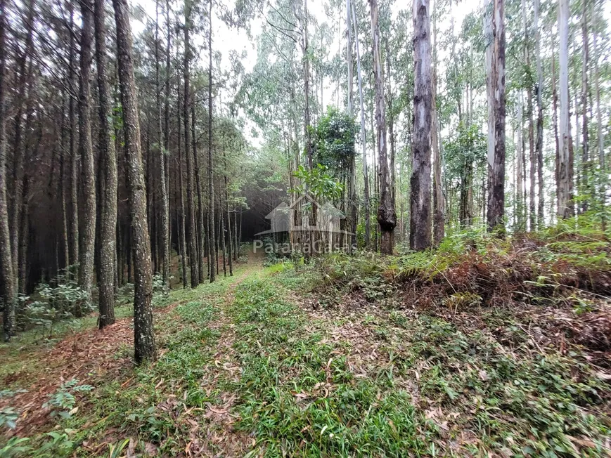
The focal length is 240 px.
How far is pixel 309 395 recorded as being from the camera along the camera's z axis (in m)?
2.22

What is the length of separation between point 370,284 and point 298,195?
287 inches

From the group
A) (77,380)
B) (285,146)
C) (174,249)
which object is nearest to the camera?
(77,380)

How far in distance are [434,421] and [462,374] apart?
0.58 metres

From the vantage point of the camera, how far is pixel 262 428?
1979mm

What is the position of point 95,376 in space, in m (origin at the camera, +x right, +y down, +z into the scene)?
(-2.63, 1.85, 2.99)

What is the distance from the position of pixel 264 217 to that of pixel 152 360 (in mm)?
23998

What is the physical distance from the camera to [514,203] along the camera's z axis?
6.10 m

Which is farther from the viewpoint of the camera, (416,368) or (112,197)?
(112,197)

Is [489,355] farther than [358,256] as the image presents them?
No

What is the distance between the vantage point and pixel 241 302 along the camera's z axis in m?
5.23

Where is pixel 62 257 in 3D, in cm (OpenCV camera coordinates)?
(-1413, 165, 1390)

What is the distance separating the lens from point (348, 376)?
2354mm

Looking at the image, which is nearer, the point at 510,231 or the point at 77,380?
the point at 77,380

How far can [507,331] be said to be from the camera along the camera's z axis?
247cm

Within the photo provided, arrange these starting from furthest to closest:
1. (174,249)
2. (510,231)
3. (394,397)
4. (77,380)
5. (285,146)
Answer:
(174,249) → (285,146) → (510,231) → (77,380) → (394,397)

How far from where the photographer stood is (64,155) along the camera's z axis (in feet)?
29.0

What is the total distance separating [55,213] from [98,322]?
1087 centimetres

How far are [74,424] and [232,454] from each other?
153cm

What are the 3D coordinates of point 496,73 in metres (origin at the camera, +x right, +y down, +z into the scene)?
(4.37, -3.56, 5.45)

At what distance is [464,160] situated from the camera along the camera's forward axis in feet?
35.8

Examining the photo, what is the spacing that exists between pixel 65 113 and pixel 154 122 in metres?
2.65

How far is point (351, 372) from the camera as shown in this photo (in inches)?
95.1
